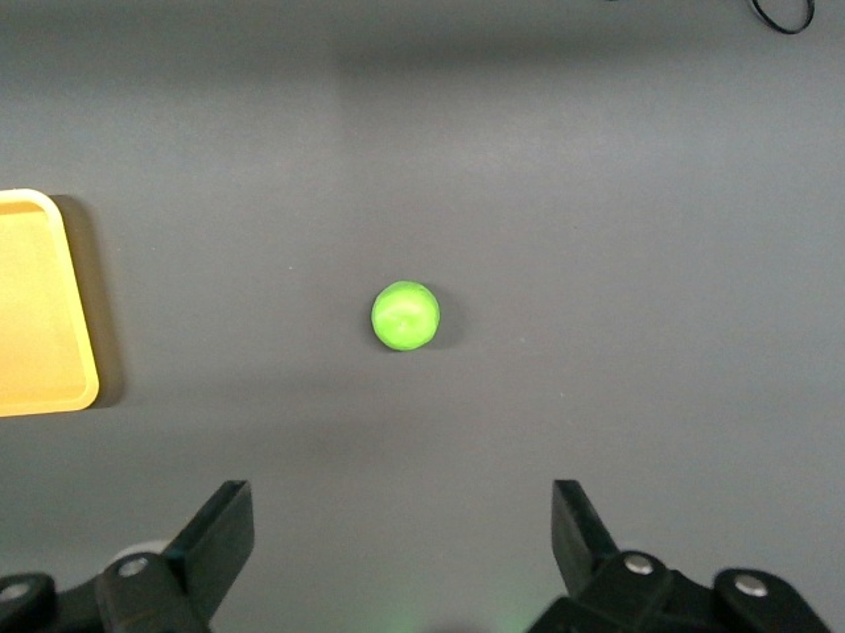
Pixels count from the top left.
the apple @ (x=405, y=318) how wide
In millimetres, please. Approximately 78 millimetres.
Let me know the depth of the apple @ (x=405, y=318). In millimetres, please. Approximately 552 millimetres.
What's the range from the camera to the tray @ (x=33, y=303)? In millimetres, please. Approximately 620 millimetres.
